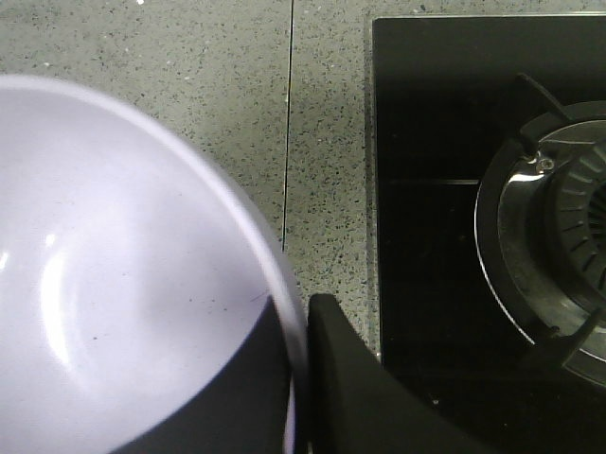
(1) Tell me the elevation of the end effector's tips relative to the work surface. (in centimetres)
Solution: 15.7
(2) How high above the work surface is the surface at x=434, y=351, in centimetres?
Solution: 0.0
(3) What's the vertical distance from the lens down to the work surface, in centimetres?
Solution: 28.0
